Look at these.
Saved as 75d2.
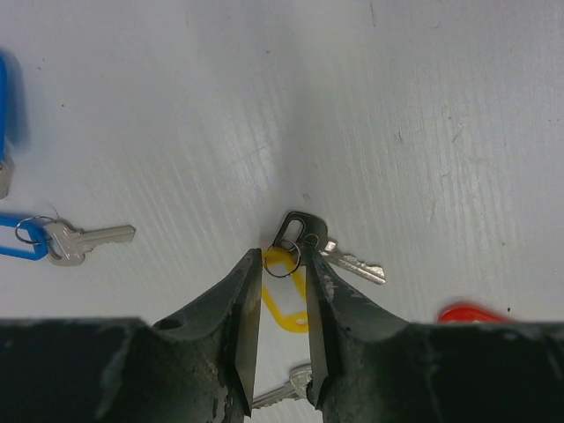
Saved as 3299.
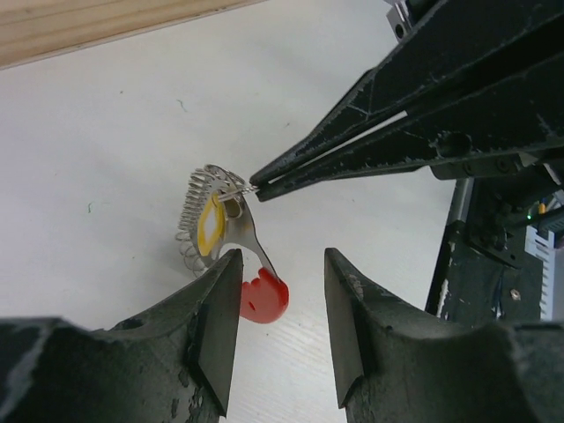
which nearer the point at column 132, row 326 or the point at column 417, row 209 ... The point at column 132, row 326
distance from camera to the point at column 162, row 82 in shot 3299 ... 35.3 cm
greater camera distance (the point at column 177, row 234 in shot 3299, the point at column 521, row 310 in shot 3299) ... The point at column 521, row 310 in shot 3299
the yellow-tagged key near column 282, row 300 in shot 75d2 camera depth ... 16.5 cm
